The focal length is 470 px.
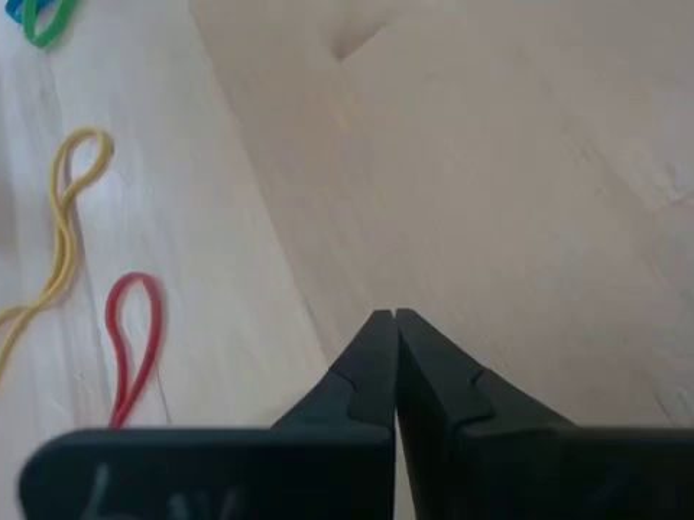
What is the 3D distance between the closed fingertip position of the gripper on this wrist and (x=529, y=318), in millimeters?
37

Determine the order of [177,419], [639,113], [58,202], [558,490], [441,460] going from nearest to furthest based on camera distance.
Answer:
1. [558,490]
2. [441,460]
3. [639,113]
4. [177,419]
5. [58,202]

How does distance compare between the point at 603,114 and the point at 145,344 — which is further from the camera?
the point at 145,344

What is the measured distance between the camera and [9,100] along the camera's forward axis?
27.8 cm

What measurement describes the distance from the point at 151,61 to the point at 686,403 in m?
0.238

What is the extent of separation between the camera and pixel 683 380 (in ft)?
0.332

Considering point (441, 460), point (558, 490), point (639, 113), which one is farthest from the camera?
point (639, 113)

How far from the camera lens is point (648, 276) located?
0.108 meters

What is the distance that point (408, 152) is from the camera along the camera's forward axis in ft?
0.475

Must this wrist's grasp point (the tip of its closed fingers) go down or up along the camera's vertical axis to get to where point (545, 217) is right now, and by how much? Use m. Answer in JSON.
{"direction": "up", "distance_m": 0.030}

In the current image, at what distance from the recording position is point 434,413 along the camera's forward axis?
0.072 metres

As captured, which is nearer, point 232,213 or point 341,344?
point 341,344

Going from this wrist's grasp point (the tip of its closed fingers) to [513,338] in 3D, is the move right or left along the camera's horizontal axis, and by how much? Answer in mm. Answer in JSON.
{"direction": "right", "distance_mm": 32}

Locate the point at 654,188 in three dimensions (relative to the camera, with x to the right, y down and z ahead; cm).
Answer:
(7.4, -1.7, 11.2)

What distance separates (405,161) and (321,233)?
3.5 cm

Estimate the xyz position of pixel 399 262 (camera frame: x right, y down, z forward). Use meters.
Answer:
(0.016, 0.001, 0.138)

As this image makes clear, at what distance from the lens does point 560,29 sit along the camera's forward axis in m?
0.131

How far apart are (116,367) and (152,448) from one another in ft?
0.564

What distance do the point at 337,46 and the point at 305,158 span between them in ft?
0.140

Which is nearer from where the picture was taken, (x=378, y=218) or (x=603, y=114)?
(x=603, y=114)

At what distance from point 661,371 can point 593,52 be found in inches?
3.29

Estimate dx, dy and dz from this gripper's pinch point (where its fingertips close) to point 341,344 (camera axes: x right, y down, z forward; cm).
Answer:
(-1.2, 0.7, 3.2)

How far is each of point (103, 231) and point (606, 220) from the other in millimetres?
195

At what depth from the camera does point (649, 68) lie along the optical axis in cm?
11.8

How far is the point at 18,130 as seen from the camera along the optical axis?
0.868ft

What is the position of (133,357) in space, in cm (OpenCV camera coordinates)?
(-8.3, 3.8, 18.2)

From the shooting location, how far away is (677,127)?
4.41 inches
